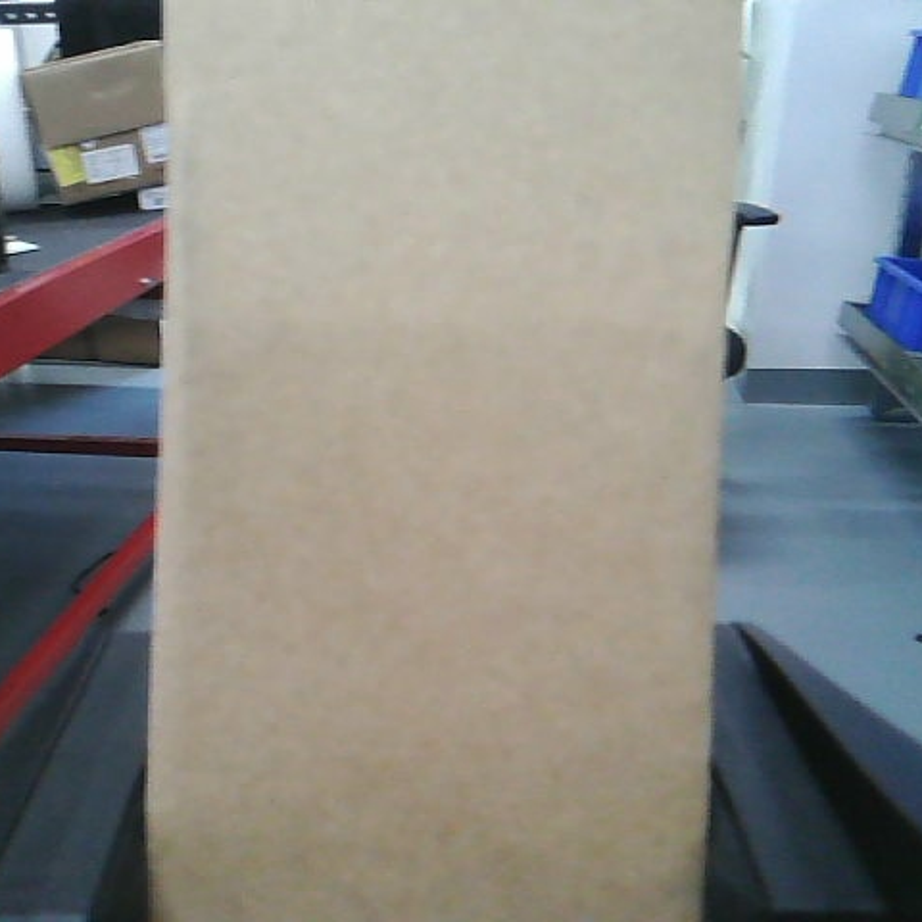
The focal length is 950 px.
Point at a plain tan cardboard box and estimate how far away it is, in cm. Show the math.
Position in the image: (438, 463)
Edges: (162, 455), (719, 466)
Size in the image = sqrt((719 - 162)**2 + (466 - 455)**2) = 557 px
Physical size ~ 4.9 cm
Distance = focal length * physical size / size in the image = 950 * 4.9 / 557 = 8.4 cm
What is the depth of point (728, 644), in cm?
9.7
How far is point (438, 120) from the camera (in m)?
0.08
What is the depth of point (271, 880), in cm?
8.3
